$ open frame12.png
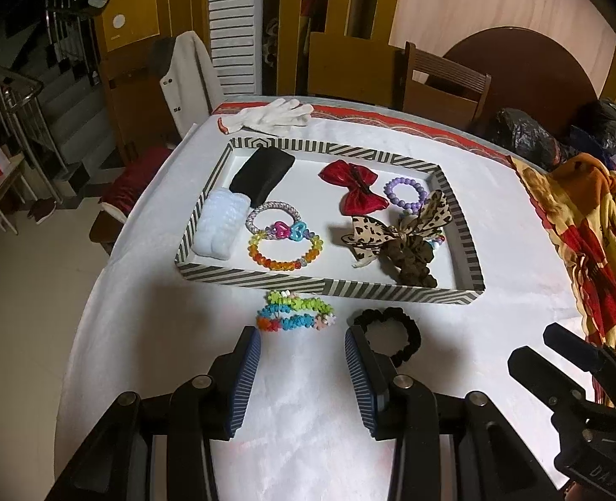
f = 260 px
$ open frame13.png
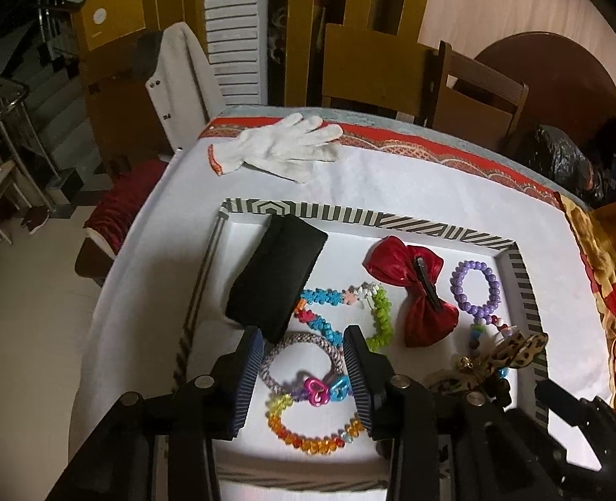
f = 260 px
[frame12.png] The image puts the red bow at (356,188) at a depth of 0.338 m.
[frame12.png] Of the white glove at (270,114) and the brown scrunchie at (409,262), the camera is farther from the white glove.
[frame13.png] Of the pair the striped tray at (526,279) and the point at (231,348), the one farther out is the striped tray at (526,279).
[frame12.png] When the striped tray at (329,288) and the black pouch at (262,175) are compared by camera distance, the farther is the black pouch.
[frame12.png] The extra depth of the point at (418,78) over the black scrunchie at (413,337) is 0.517 m.
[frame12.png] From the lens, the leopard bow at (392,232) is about 0.282 m away.
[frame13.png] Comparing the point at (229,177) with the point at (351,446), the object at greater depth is the point at (229,177).
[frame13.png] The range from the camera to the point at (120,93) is 0.556 m.
